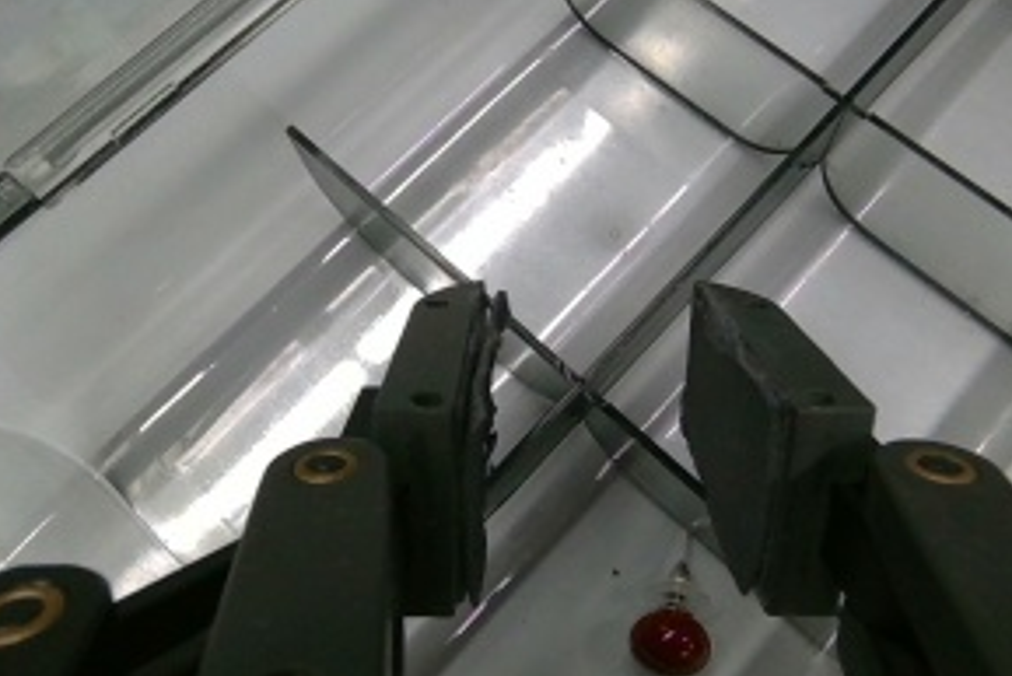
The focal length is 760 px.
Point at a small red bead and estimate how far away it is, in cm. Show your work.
Position in the image: (667, 635)
Endpoints: (632, 640), (709, 640)
Size in the image = 709 − 632 = 77 px
Physical size ≈ 1.1 cm
Depth = focal length × physical size / size in the image = 760 × 1.1 / 77 = 10.9 cm
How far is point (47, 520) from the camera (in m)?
0.124
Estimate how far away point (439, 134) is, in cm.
14.2
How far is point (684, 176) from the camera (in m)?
0.137
